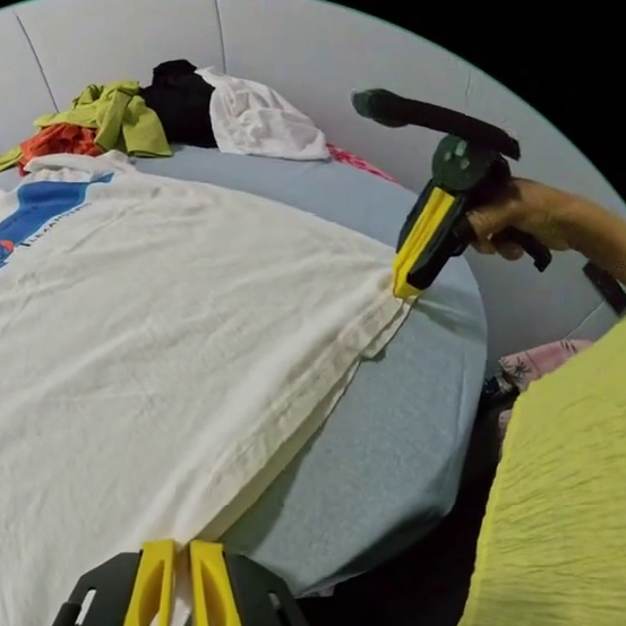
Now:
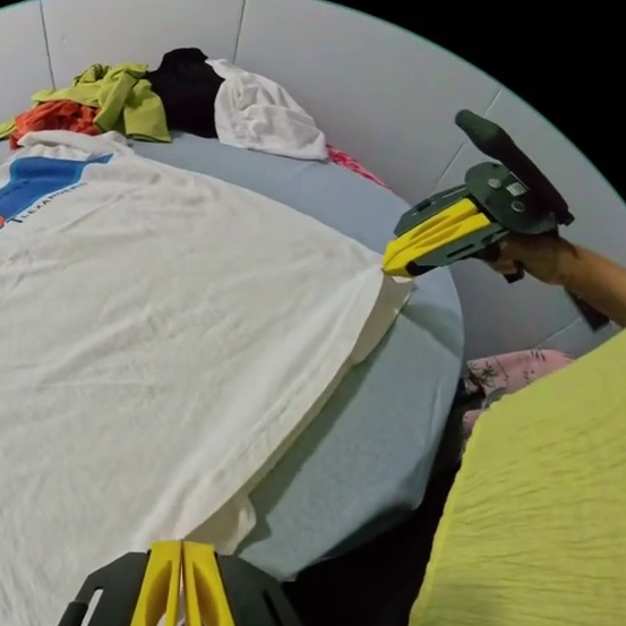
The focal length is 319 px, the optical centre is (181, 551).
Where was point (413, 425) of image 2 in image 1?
[437, 422]
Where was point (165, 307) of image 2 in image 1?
[166, 317]
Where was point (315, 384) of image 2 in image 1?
[324, 383]
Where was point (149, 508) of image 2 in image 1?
[148, 521]
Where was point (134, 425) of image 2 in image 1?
[133, 436]
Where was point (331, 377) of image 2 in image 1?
[342, 375]
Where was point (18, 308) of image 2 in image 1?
[26, 329]
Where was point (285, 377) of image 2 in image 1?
[292, 378]
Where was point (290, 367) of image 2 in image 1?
[296, 367]
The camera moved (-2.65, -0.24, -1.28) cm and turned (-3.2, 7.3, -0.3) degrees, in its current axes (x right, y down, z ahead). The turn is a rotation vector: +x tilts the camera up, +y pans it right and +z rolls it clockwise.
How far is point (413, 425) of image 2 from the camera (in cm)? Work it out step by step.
In image 1: (437, 422)
Lens distortion: too large to triangulate
Estimated depth ≈ 23.5 cm
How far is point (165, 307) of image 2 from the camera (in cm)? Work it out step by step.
In image 1: (166, 317)
Lens distortion: too large to triangulate
Estimated depth ≈ 22.6 cm
